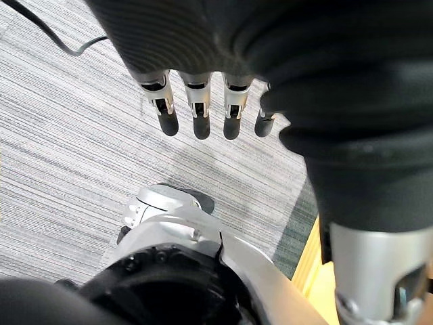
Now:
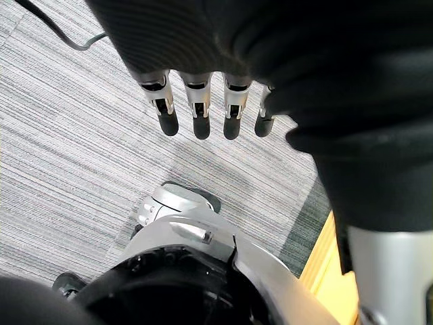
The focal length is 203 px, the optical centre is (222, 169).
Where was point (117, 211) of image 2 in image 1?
[110, 215]
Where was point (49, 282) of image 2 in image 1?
hidden
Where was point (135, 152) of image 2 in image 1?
[126, 155]
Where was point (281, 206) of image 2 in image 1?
[274, 203]
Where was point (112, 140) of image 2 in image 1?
[102, 145]
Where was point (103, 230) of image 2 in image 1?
[97, 235]
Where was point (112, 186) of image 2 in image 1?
[104, 191]
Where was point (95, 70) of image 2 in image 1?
[82, 76]
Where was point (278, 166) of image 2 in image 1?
[270, 162]
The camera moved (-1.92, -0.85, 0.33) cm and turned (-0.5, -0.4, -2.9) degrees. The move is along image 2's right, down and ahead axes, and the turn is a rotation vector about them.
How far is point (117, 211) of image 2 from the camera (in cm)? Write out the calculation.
Match in image 1: (110, 215)
Lens distortion: small
With the camera's turn undone = (110, 215) rotated by (0.5, 0.4, 2.9) degrees = (110, 207)
Shift in x = 110 - 117 = -7 px, too small to triangulate
Depth by eye ≈ 52.4 cm
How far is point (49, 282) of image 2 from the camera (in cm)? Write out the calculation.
Match in image 1: hidden, so can't triangulate
Depth by eye ≈ 48.8 cm
